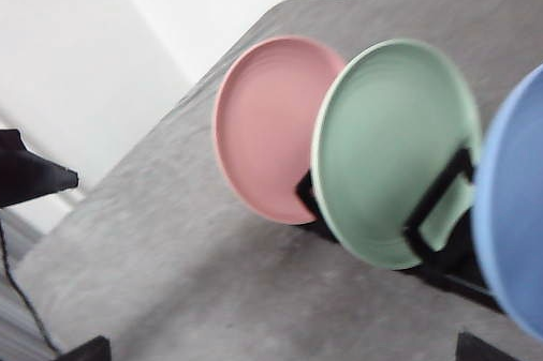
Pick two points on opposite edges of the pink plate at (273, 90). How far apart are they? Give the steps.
Physical size ≈ 18.6 cm
Edge pixels: (255, 210), (289, 36)
Apparent size = sqrt((289 - 255)^2 + (210 - 36)^2) = 177 px
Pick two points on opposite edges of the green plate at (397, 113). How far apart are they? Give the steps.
Physical size ≈ 19.2 cm
Edge pixels: (339, 239), (442, 54)
Apparent size = sqrt((442 - 339)^2 + (239 - 54)^2) = 212 px
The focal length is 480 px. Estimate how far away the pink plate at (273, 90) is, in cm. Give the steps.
Depth = focal length * physical size / apparent size = 480 * 18.6 / 177 = 50.4 cm
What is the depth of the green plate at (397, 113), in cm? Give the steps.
Depth = focal length * physical size / apparent size = 480 * 19.2 / 212 = 43.5 cm
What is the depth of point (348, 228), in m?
0.403
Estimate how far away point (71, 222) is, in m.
0.852
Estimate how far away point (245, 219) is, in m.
0.646
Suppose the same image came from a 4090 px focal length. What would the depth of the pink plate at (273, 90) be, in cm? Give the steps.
Depth = focal length * physical size / apparent size = 4090 * 18.6 / 177 = 429.8 cm
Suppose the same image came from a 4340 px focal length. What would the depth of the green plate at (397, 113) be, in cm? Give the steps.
Depth = focal length * physical size / apparent size = 4340 * 19.2 / 212 = 393.1 cm
